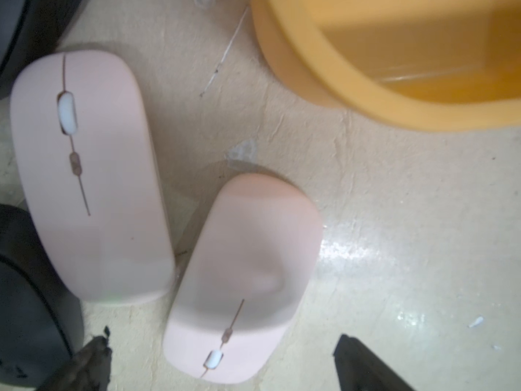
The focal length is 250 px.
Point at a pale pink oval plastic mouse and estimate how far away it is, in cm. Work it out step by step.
Location: (238, 244)
Edges: (204, 379), (285, 183)
Span in pixels = √((285 − 204)² + (379 − 183)²) = 212 px
Real span ≈ 10.7 cm
Distance = focal length × real span ÷ span in pixels = 250 × 10.7 ÷ 212 = 12.6 cm
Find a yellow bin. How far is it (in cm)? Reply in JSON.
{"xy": [427, 62], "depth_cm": 10.8}
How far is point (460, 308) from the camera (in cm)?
14.2
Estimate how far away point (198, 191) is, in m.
0.123
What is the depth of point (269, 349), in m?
0.131
